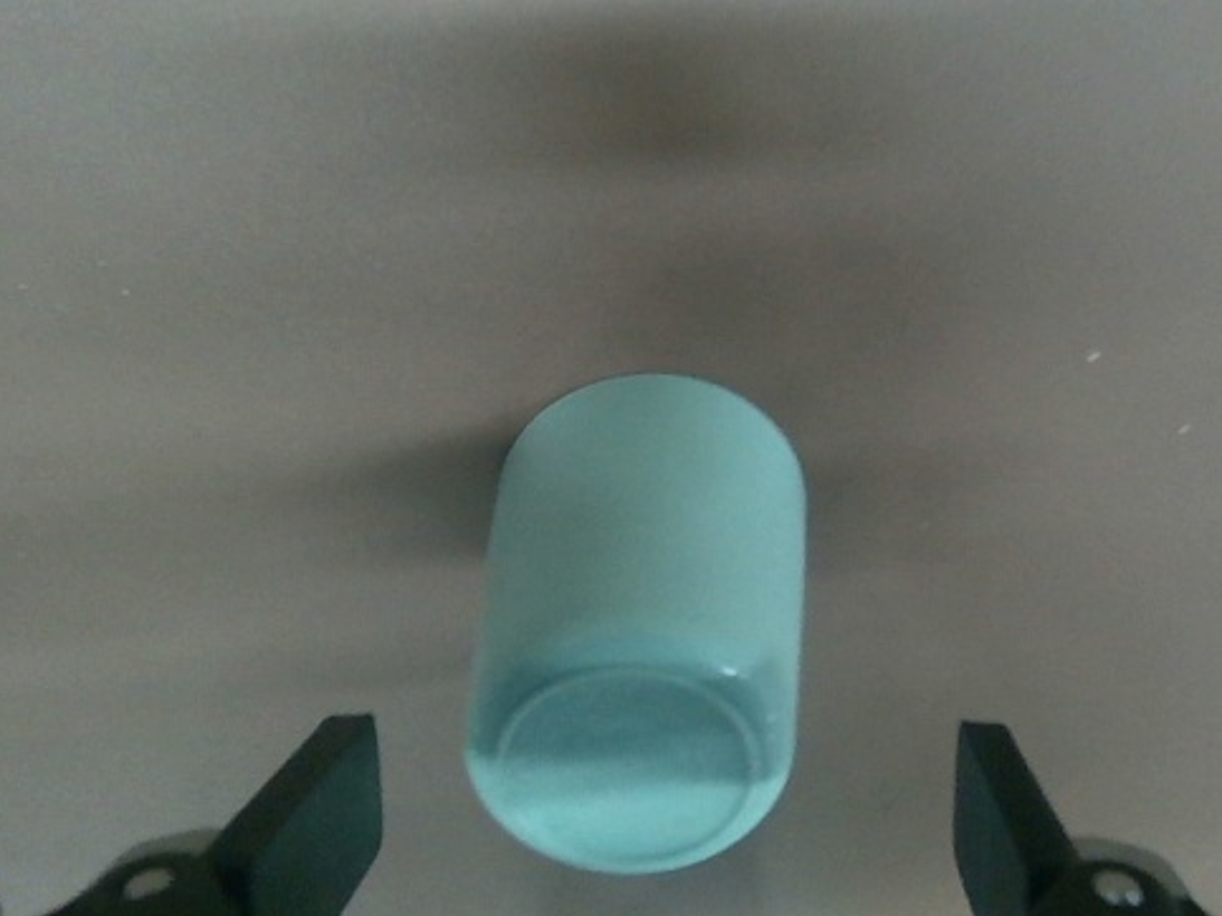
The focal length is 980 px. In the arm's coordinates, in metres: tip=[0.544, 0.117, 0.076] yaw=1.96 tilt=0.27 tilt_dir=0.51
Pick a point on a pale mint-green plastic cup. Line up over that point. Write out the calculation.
Pale mint-green plastic cup: at (631, 727)
Where the gripper would land: (678, 744)
Gap right in the image ≈ -0.008 m
Gap up in the image ≈ 0.007 m
Image right, in the arm's axes = (cos(yaw), sin(yaw)) = (cos(1.96), sin(1.96)) = (-0.379, 0.925)
Image up, in the arm's axes = (-sin(yaw), cos(yaw)) = (-0.925, -0.379)
Move = gap right × image right + gap up × image up = -0.008 × (-0.379, 0.925) + 0.007 × (-0.925, -0.379) = (-0.003, -0.010) m
Goal = tip + move = (0.544, 0.117) + (-0.003, -0.010) = (0.541, 0.107) m
Distance to move = √((-0.003)² + (-0.010)²) = 0.010 m
Lined up already (within 0.02 m)? 0.010 < 0.02, so yes
